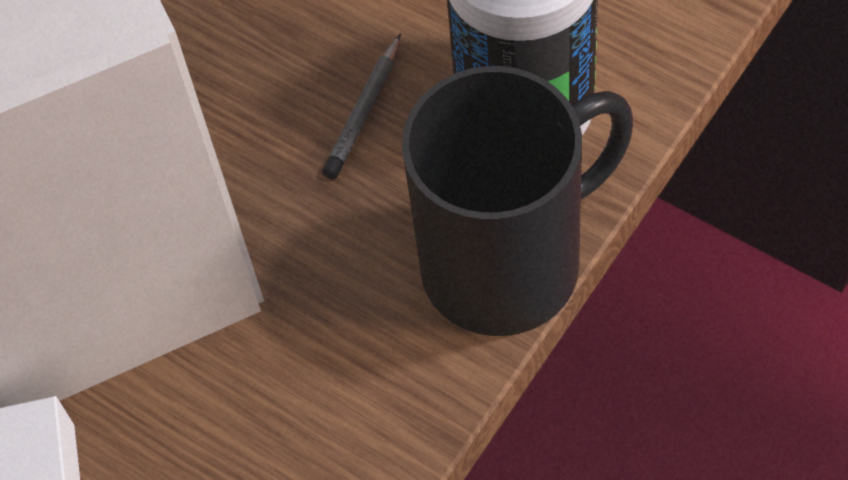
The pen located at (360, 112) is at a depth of 86.3 centimeters.
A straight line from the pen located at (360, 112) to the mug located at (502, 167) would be 8.9 centimeters long.
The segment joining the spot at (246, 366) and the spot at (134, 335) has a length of 5.5 centimeters.
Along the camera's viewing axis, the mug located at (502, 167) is 81.4 centimeters out.
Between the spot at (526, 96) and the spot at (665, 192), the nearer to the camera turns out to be the spot at (526, 96).
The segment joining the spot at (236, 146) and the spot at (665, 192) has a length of 98.3 centimeters.
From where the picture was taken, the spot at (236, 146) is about 86.8 centimeters away.
